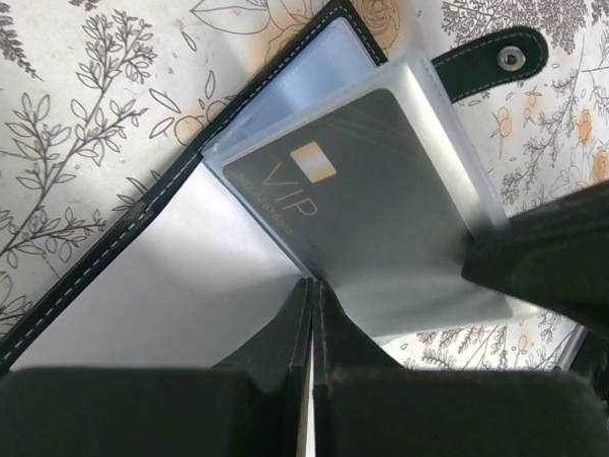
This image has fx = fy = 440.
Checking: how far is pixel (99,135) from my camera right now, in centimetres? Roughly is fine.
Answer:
approx. 11 cm
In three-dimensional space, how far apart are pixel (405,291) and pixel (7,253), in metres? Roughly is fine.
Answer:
approx. 0.11 m
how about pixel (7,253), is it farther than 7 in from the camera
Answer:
no
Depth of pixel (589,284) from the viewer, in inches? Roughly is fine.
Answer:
approx. 4 in
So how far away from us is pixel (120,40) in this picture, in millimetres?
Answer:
approx. 115 mm
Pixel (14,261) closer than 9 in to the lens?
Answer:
yes
